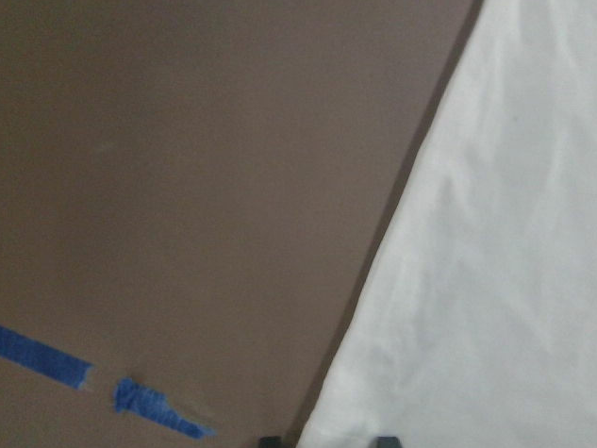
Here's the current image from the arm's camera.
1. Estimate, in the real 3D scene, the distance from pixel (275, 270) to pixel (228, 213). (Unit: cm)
2.6
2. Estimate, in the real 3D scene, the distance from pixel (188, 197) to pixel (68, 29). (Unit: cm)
7.6
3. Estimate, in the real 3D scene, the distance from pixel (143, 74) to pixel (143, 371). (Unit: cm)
10.7
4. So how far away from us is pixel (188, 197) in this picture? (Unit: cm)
15.7
